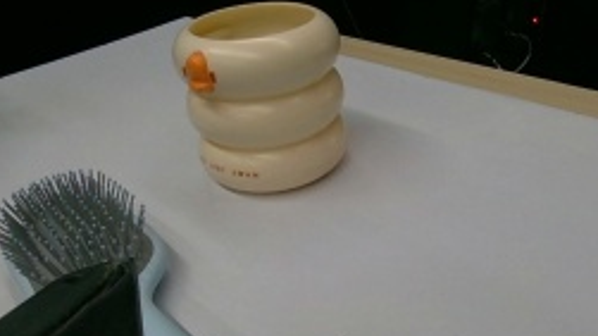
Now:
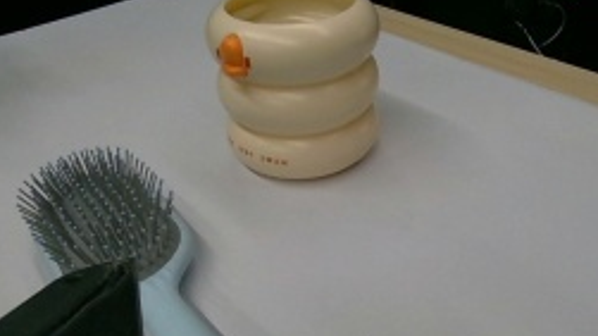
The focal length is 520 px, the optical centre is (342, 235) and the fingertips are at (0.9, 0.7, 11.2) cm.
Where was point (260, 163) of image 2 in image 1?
[232, 177]
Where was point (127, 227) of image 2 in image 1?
[98, 239]
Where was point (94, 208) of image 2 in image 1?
[65, 223]
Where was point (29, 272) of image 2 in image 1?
out of view
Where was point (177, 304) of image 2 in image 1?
[151, 311]
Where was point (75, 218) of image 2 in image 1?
[45, 234]
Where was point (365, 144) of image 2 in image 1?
[335, 155]
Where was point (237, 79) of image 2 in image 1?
[204, 96]
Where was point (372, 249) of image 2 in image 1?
[346, 251]
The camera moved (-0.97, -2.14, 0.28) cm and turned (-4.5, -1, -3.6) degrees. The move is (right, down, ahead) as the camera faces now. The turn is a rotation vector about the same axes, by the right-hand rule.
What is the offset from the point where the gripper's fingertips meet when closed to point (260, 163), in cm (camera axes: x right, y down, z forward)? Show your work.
Same point in image 1: (232, 177)
Lens distortion: small
With the camera's turn undone = (232, 177) rotated by (4.5, 1, 3.6) degrees = (245, 129)
Disparity in y = 129 − 163 = -34 px
Pixels from centre = 129 − 235 = -106 px
Depth = (focal length × move down − pixels from centre × move ahead) / disparity = (520 × (-2.14) − (-106) × 0.28) / (-34) = (-1112.8 − (-29.68)) / (-34) = -1083.12 / (-34) = 31.9 cm
Right of the camera = (x − centre x) × depth / focal length = (260 − 342) × 31.9 / 520 = -5.0 cm
Down from the camera = (y − centre y) × depth / focal length = (163 − 235) × 31.9 / 520 = -4.4 cm
From the fingertips = (right, down, depth) − fingertips = (-5.0, -4.4, 31.9) − (0.9, 0.7, 11.2) = (-5.9, -5.1, 20.7) cm
Between the fingers? no
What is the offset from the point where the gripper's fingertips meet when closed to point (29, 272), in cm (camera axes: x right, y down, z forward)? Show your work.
Same point in image 1: out of view, so can't triangulate
Depth by eye ≈ 28.7 cm
Right of the camera = (x − centre x) × depth / focal length = (29 − 342) × 28.7 / 520 = -17.3 cm
Down from the camera = (y − centre y) × depth / focal length = (272 − 235) × 28.7 / 520 = 2.0 cm
From the fingertips = (right, down, depth) − fingertips = (-17.3, 2.0, 28.7) − (0.9, 0.7, 11.2) = (-18.2, 1.3, 17.5) cm
Between the fingers? no
